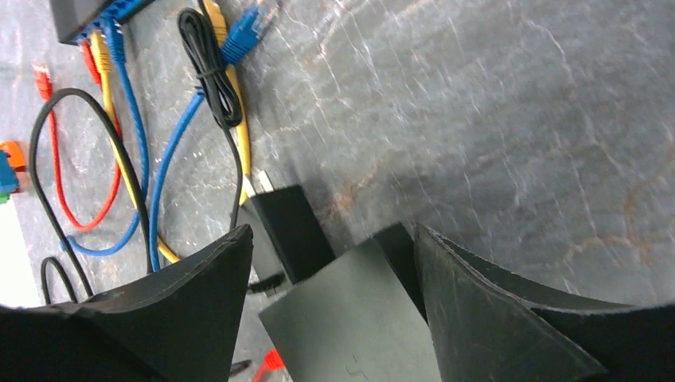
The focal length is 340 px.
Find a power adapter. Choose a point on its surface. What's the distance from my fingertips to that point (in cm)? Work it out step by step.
Where the fingertips would meet: at (333, 231), depth ≈ 14.9 cm
Power adapter: at (291, 247), depth ≈ 16.8 cm
Ahead = object depth - fingertip depth = 16.8 - 14.9 = 1.9 cm
Right of the fingertips ≈ -2.0 cm
Down from the fingertips ≈ 1.0 cm
Total distance = sqrt(ahead^2 + right^2 + down^2) = sqrt(1.9^2 + (-2.0)^2 + 1.0^2) = 2.9 cm
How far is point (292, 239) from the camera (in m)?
0.171
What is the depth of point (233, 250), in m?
0.118
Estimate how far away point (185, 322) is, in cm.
8.2
